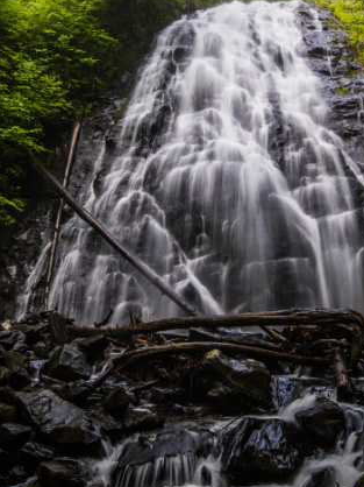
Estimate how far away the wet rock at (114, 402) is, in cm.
414.5
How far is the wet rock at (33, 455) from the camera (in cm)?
337.3
